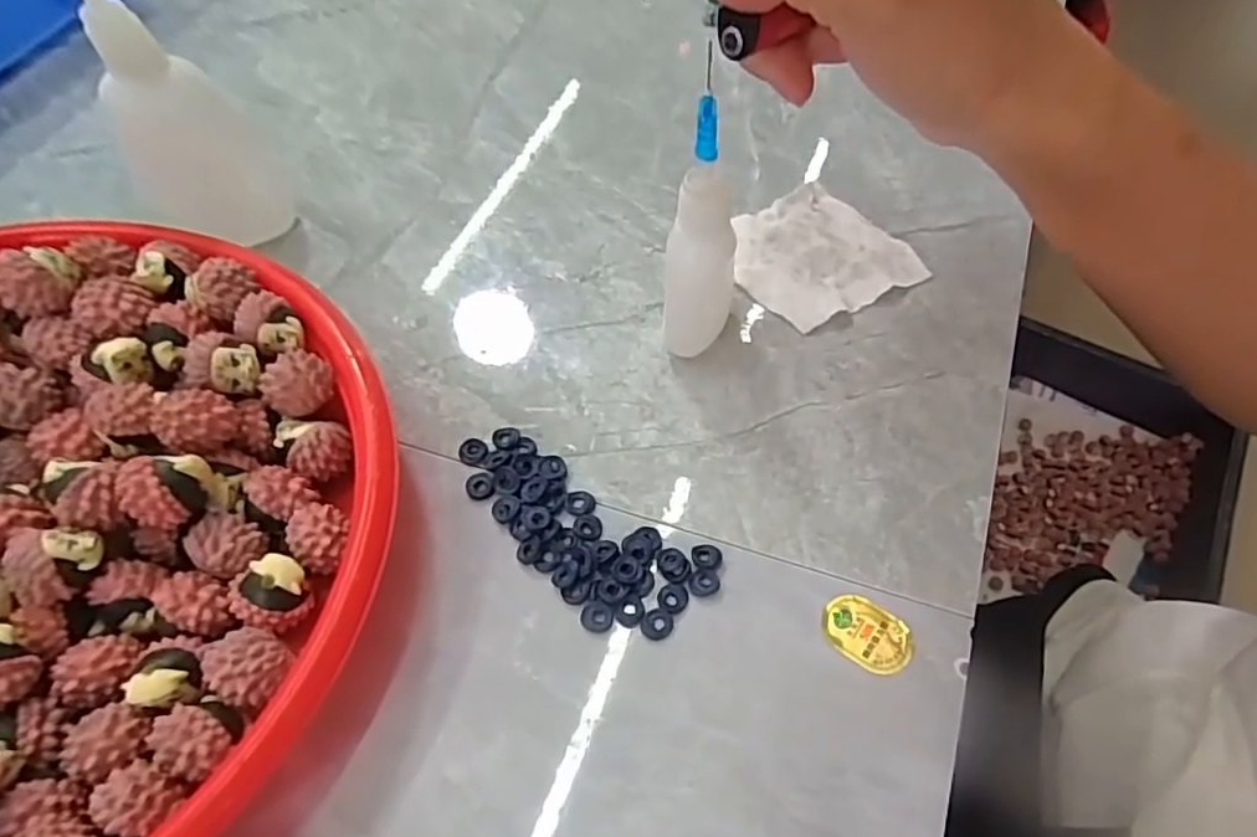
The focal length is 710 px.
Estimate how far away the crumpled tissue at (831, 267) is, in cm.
28.3
